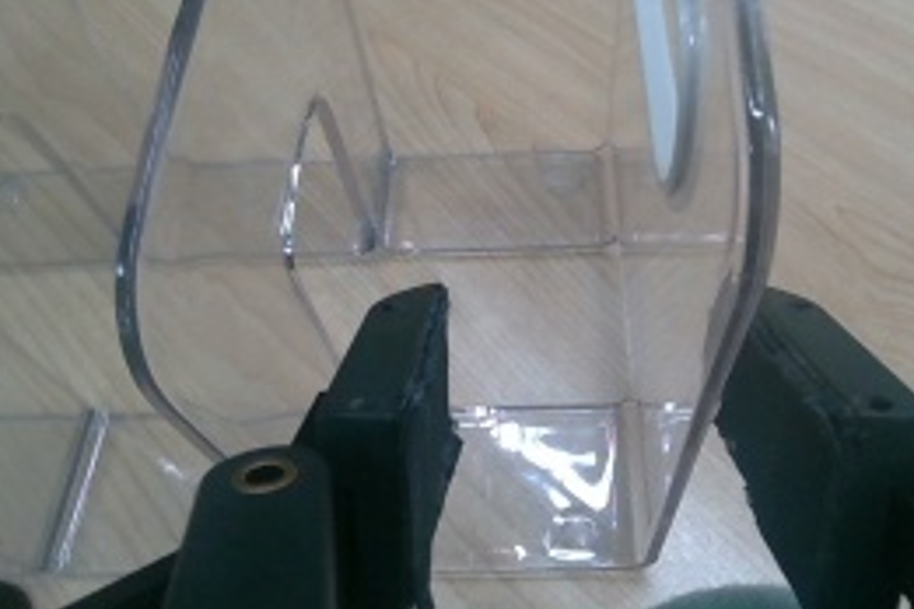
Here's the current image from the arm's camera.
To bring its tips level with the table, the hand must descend 0.104 meters.
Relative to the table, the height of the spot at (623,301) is 0.000 meters.
